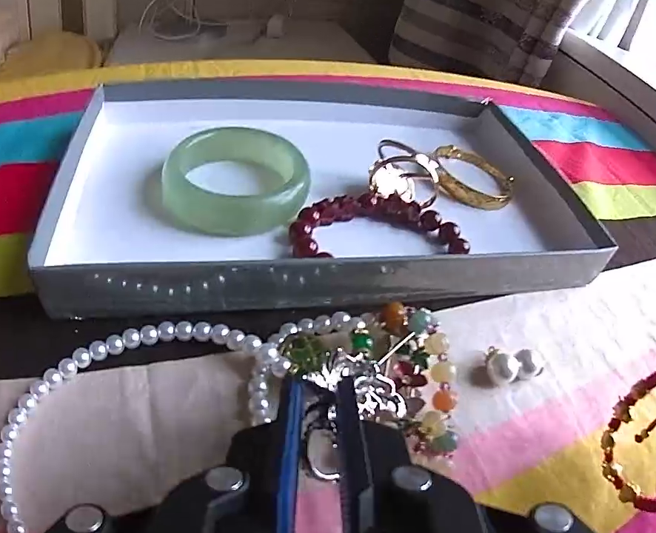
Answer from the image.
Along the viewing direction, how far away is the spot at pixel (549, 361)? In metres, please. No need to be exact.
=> 0.20
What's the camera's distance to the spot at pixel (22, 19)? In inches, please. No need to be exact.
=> 29
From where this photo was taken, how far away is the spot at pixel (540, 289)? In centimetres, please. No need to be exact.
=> 23
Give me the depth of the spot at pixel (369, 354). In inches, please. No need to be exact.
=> 7
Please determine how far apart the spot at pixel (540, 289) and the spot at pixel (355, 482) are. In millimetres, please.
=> 190
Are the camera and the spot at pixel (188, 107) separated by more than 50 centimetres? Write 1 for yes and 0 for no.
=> 0
